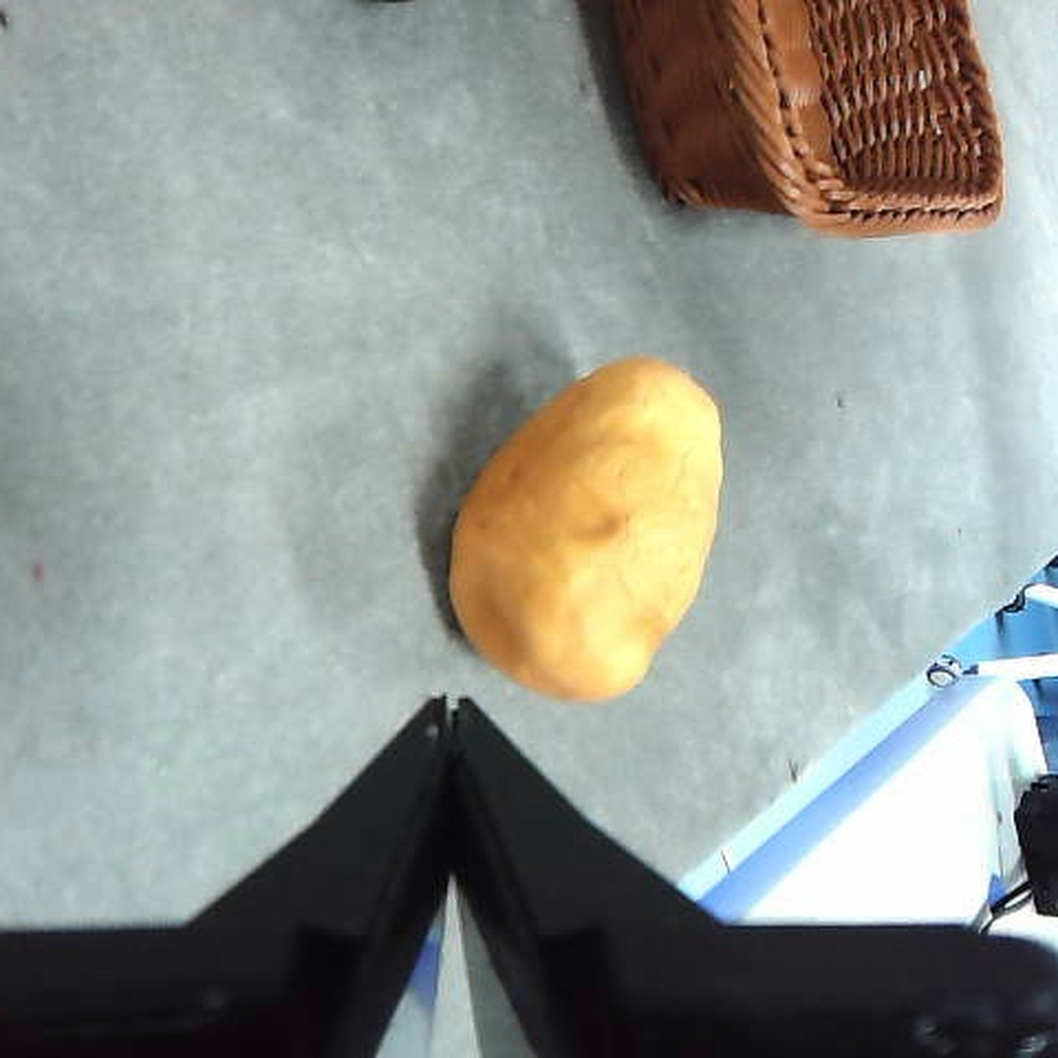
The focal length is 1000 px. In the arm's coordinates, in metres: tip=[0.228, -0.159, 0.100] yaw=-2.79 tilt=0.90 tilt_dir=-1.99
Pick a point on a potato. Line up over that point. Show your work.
Potato: at (589, 530)
Going straight down, the gripper lands at: (143, 749)
Offset right in the picture ≈ 0.083 m
Offset up in the picture ≈ 0.049 m
Picture right, in the arm's axes = (cos(yaw), sin(yaw)) = (cos(-2.79), sin(-2.79)) = (-0.939, -0.344)
Picture up, in the arm's axes = (-sin(yaw), cos(yaw)) = (0.344, -0.939)
Move = offset right × picture right + offset up × picture up = 0.083 × (-0.939, -0.344) + 0.049 × (0.344, -0.939) = (-0.061, -0.075) m
New position = tip + move = (0.228, -0.159) + (-0.061, -0.075) = (0.167, -0.234) m
Length of the move = √((-0.061)² + (-0.075)²) = 0.097 m
Already lined up (within 0.02 m)? 0.097 ≥ 0.02, so no
